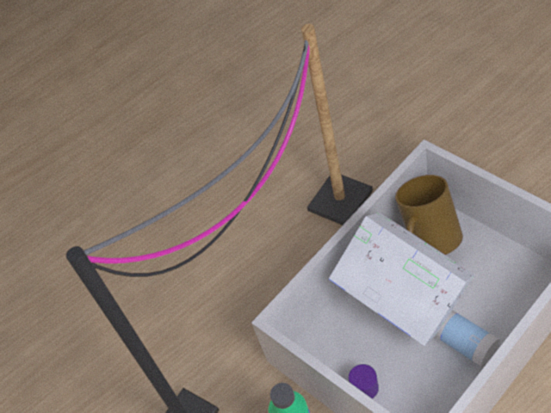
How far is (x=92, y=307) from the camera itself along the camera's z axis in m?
1.373

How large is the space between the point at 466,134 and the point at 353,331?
424 mm

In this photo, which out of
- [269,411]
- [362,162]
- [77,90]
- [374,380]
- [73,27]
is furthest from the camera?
[73,27]

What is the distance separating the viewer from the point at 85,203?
59.52 inches

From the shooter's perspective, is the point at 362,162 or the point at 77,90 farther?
the point at 77,90

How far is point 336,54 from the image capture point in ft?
5.342

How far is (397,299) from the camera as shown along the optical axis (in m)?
1.153

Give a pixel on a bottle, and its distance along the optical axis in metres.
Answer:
(468, 338), 1.172 metres

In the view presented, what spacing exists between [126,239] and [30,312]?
199mm

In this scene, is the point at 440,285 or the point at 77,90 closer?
the point at 440,285

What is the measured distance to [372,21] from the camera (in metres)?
1.666

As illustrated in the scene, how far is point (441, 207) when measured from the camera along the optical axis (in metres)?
1.237

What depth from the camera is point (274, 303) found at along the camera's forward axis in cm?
117.7

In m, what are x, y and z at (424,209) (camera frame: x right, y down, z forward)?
(0.219, 0.004, 1.232)

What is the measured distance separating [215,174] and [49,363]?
431 millimetres

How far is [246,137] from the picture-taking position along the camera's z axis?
154.0 centimetres

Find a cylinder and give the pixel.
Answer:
(364, 379)

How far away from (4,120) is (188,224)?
19.81 inches

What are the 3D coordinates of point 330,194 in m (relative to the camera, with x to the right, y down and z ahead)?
(0.091, -0.019, 1.407)
